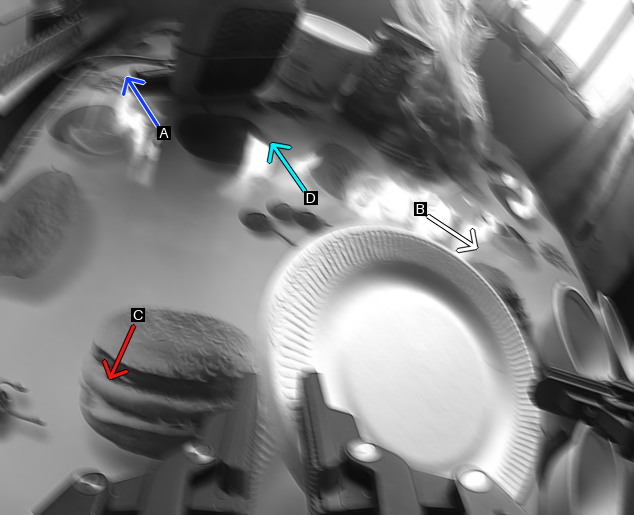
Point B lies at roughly 370 mm from the camera.
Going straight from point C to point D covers 247 mm.
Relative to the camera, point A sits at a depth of 305 mm.
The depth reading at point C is 153 mm.
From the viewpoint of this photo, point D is 323 mm away.
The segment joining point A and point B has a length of 413 mm.
